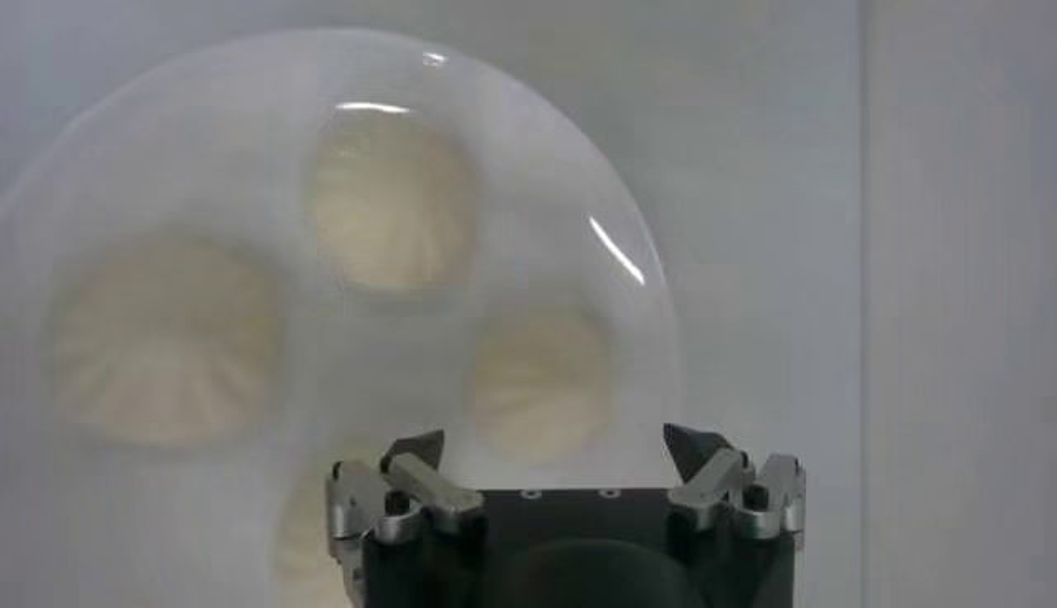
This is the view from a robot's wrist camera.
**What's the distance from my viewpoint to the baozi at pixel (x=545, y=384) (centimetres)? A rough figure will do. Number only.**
30

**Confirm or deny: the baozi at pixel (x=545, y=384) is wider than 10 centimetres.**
no

